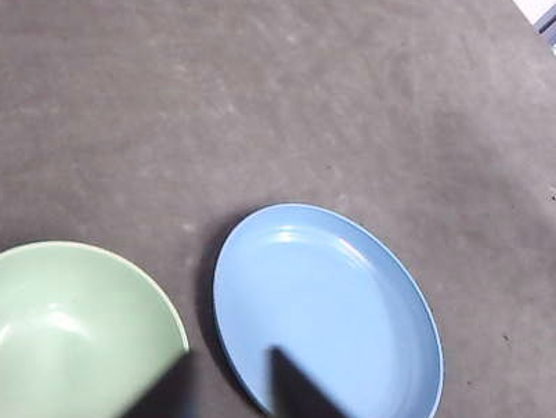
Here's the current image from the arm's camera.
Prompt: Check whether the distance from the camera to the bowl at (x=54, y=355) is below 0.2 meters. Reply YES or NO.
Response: NO

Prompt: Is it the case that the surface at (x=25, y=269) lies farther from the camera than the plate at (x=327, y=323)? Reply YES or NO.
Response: NO

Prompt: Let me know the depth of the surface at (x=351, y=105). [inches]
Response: It's roughly 27.1 inches from the lens.

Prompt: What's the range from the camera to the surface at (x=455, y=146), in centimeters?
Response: The surface at (x=455, y=146) sits about 74.8 centimeters away.

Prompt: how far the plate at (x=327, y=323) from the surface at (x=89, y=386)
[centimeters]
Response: Straight line: 19.7 centimeters.

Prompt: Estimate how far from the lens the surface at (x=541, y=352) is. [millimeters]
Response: It's 618 millimeters away.

